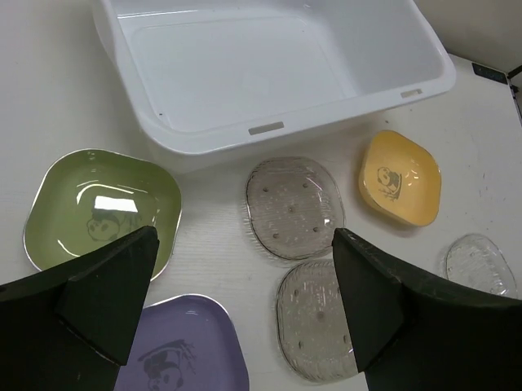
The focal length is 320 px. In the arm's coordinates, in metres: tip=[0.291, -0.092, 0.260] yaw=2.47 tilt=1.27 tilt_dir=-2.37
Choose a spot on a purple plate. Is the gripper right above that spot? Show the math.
Purple plate: pixel (185, 346)
Where the gripper would land: (172, 284)
Offset right in the picture ≈ 0.020 m
Offset up in the picture ≈ -0.067 m
Picture right, in the arm's axes = (cos(yaw), sin(yaw)) = (cos(2.47), sin(2.47)) = (-0.783, 0.622)
Picture up, in the arm's axes = (-sin(yaw), cos(yaw)) = (-0.622, -0.783)
Move = offset right * picture right + offset up * picture up = 0.020 * (-0.783, 0.622) + (-0.067) * (-0.622, -0.783) = (0.026, 0.065) m
Goal = tip + move = (0.291, -0.092) + (0.026, 0.065) = (0.317, -0.027) m
Distance to move = sqrt(0.026^2 + 0.065^2) = 0.070 m
Lined up (within 0.02 m)? 0.070 >= 0.02, so no
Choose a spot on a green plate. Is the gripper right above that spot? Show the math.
Green plate: pixel (96, 195)
Where the gripper would land: (172, 284)
Offset right in the picture ≈ -0.094 m
Offset up in the picture ≈ 0.095 m
Picture right, in the arm's axes = (cos(yaw), sin(yaw)) = (cos(2.47), sin(2.47)) = (-0.783, 0.622)
Picture up, in the arm's axes = (-sin(yaw), cos(yaw)) = (-0.622, -0.783)
Move = offset right * picture right + offset up * picture up = -0.094 * (-0.783, 0.622) + 0.095 * (-0.622, -0.783) = (0.015, -0.133) m
Goal = tip + move = (0.291, -0.092) + (0.015, -0.133) = (0.306, -0.225) m
Distance to move = sqrt(0.015^2 + (-0.133)^2) = 0.134 m
Lined up (within 0.02 m)? 0.134 >= 0.02, so no
